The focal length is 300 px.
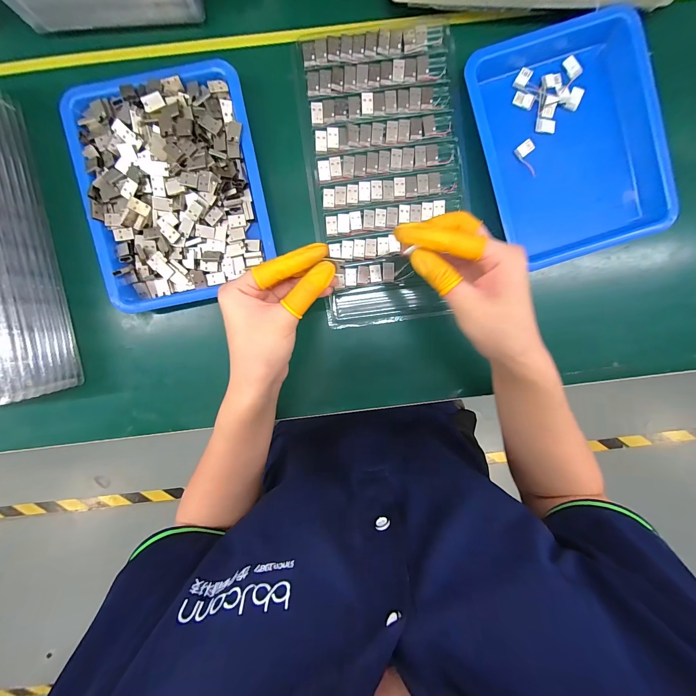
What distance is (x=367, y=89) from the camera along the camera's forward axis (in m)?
0.306

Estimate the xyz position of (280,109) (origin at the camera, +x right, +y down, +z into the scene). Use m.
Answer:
(-0.070, -0.249, 0.314)

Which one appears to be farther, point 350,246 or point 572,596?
point 350,246

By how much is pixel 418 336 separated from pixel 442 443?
0.444 feet

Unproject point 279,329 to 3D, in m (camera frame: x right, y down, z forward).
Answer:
(-0.053, -0.014, 0.230)

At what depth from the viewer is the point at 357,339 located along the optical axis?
1.324 feet

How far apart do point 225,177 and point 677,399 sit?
2.057 meters

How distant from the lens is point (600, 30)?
0.294 m

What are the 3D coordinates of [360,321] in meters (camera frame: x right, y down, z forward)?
(0.013, -0.030, 0.334)

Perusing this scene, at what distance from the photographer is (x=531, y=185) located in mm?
313

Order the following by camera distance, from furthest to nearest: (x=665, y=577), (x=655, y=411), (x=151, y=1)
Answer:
(x=655, y=411), (x=151, y=1), (x=665, y=577)

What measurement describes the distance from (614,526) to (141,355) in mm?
481

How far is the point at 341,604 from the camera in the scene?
0.167 meters

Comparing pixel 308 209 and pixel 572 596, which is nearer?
pixel 572 596

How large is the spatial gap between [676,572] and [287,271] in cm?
35.7

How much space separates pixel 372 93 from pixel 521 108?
0.155m

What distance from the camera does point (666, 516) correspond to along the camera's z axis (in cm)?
139.7

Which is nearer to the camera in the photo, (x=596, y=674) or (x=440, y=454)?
(x=596, y=674)

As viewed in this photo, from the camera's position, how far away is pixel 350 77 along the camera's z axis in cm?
30.4

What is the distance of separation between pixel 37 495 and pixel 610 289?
2.173 m

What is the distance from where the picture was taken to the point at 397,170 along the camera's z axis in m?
0.313

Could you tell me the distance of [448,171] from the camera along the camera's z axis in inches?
12.34

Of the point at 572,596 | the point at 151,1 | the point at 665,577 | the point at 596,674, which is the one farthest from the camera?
the point at 151,1
